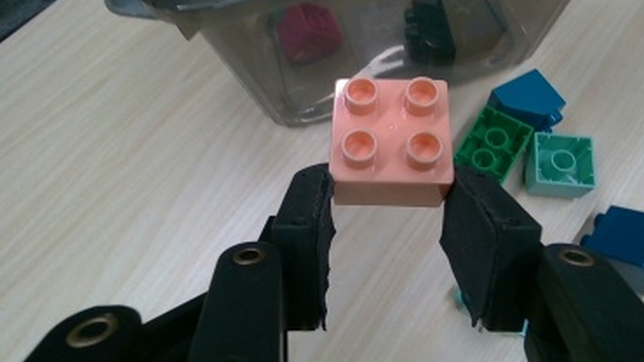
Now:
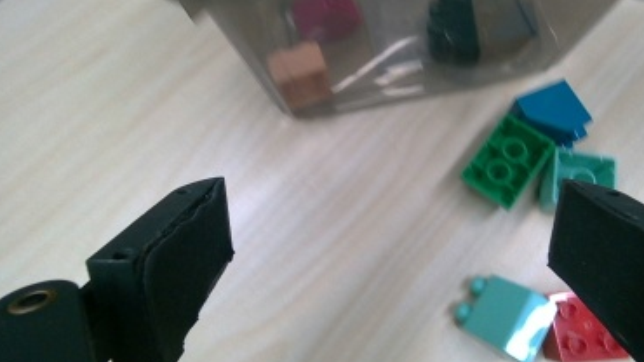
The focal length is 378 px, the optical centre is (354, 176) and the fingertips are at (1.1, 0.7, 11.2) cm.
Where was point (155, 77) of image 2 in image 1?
[154, 102]
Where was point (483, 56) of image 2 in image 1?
[459, 55]
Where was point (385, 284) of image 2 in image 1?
[387, 275]
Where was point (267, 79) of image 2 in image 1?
[259, 92]
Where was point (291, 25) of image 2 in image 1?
[278, 44]
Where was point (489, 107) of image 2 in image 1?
[471, 100]
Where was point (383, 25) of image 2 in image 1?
[364, 35]
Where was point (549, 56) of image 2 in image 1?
[521, 50]
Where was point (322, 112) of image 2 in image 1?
[314, 120]
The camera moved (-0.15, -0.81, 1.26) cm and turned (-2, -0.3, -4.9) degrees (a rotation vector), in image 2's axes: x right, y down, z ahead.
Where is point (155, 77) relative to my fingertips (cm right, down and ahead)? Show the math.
Same point in image 1: (154, 102)
Lens distortion: small
With the camera's turn undone = (154, 102) rotated by (2, 0.3, 4.9) degrees = (163, 72)
Shift in x = 163 - 155 = 8 px, too small to triangulate
Depth ≈ 26.9 cm
Right of the camera = (x - centre x) × depth / focal length = (155 - 354) × 26.9 / 378 = -14.2 cm
Down from the camera = (y - centre y) × depth / focal length = (77 - 176) × 26.9 / 378 = -7.0 cm
From the fingertips = (right, down, depth) - fingertips = (-14.2, -7.0, 26.9) - (1.1, 0.7, 11.2) = (-15.3, -7.7, 15.7) cm
Is that point where the fingertips would close? no
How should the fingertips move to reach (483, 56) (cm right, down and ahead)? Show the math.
Same point in image 1: (459, 55)
Lens distortion: small
With the camera's turn undone = (459, 55) rotated by (2, 0.3, 4.9) degrees = (473, 50)
Shift in x = 473 - 483 = -10 px
Pixels from centre = 473 - 354 = 119 px
Depth = (focal length × move right - pixels from centre × move ahead) / shift = (378 × (-0.15) - 119 × 1.26) / (-10) = (-56.7 - 149.94) / (-10) = -206.64 / (-10) = 20.7 cm
Right of the camera = (x - centre x) × depth / focal length = (483 - 354) × 20.7 / 378 = 7.1 cm
Down from the camera = (y - centre y) × depth / focal length = (56 - 176) × 20.7 / 378 = -6.6 cm
From the fingertips = (right, down, depth) - fingertips = (7.1, -6.6, 20.7) - (1.1, 0.7, 11.2) = (6.0, -7.3, 9.5) cm
Is that point where the fingertips would close? no
